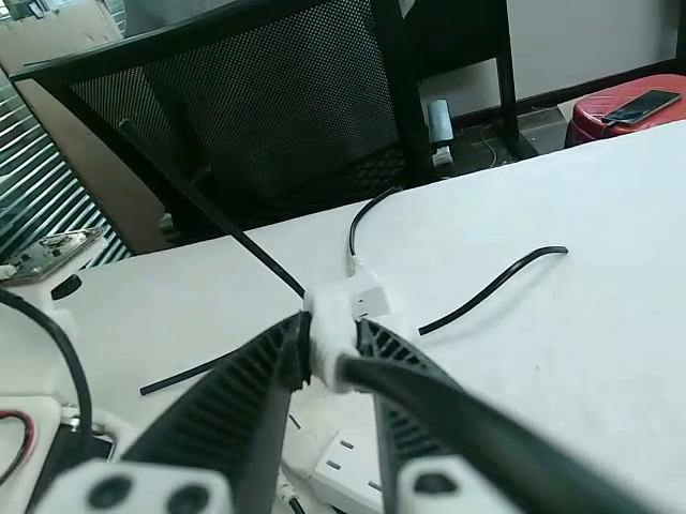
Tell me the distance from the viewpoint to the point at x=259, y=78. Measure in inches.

24.4

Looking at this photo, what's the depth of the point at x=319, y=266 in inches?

15.5

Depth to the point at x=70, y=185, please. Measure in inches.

40.3

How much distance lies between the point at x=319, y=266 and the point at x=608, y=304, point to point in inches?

8.2

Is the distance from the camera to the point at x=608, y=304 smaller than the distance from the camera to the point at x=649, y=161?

yes

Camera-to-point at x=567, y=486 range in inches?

2.7

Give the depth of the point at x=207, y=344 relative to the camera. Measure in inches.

14.0

